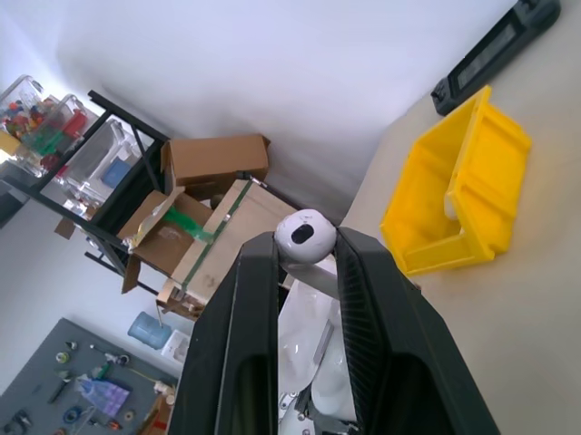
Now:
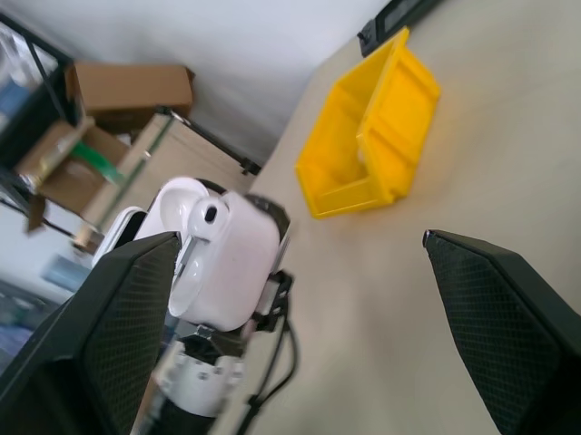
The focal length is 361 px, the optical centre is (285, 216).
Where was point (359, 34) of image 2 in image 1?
[433, 93]
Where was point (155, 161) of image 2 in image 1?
[234, 222]
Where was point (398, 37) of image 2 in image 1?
[480, 94]
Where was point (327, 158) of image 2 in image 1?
[413, 215]
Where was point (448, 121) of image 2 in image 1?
[544, 172]
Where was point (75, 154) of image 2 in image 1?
[166, 218]
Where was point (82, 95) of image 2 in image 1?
[173, 166]
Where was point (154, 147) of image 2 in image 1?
[234, 209]
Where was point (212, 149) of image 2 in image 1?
[288, 208]
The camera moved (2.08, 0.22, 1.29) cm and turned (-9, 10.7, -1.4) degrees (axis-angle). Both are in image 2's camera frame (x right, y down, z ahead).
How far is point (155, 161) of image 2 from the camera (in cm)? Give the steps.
Match in image 1: (234, 222)
Lens distortion: small
With the camera's turn undone = (234, 222) rotated by (9, -10.7, 1.4) degrees = (162, 162)
Disparity in x = 162 - 155 = 7 px, too small to triangulate
Depth by eye ≈ 103.8 cm
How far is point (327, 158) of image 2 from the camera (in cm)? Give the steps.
Match in image 1: (413, 215)
Lens distortion: small
With the camera's turn undone = (413, 215) rotated by (9, -10.7, 1.4) degrees = (343, 161)
Disparity in x = 343 - 327 = 16 px
Pixels from centre = 343 - 285 = 58 px
Depth = (focal length × move right - pixels from centre × move ahead) / disparity = (361 × 2.08 - 58 × 1.29) / 16 = (750.88 - 74.82) / 16 = 676.06 / 16 = 42.3 cm
